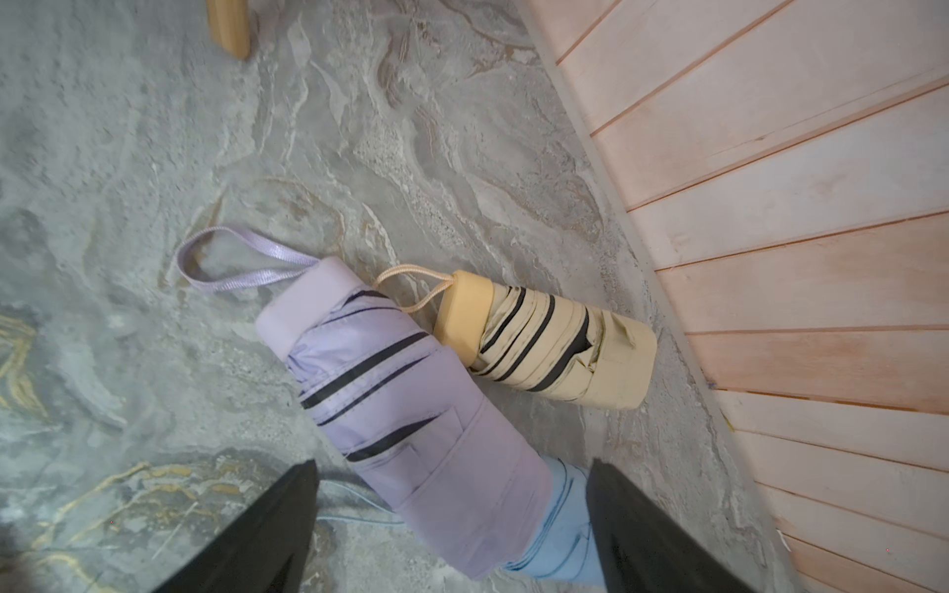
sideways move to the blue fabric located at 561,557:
2.4 inches to the right
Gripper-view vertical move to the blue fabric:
Down
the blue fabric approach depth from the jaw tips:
1.8 inches
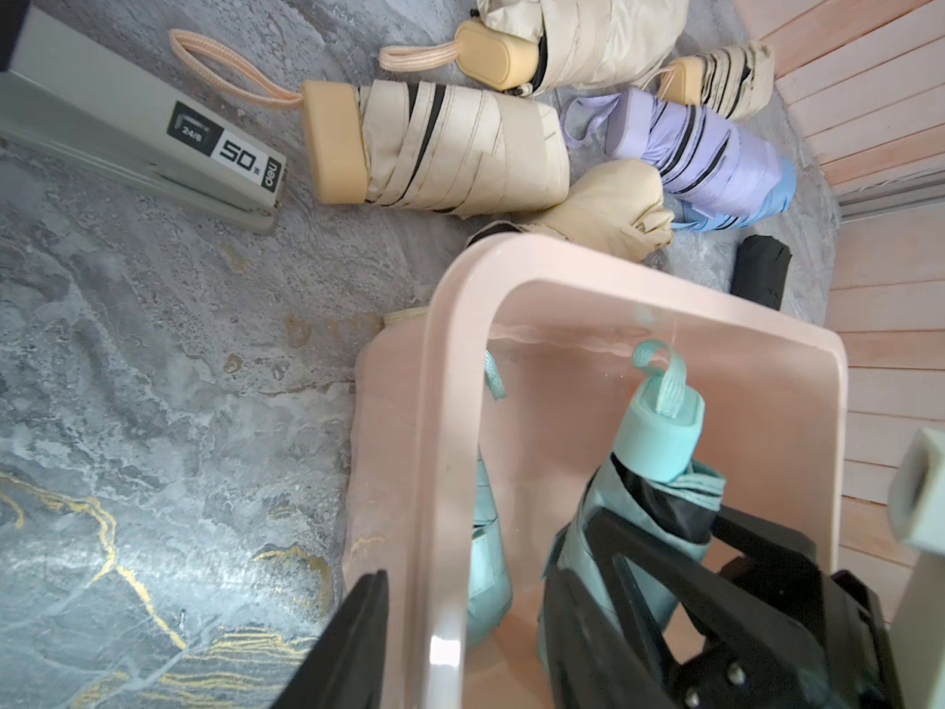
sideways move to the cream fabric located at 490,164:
0.6 inches to the right
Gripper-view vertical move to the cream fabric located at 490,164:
Up
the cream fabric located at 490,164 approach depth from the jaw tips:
7.4 inches
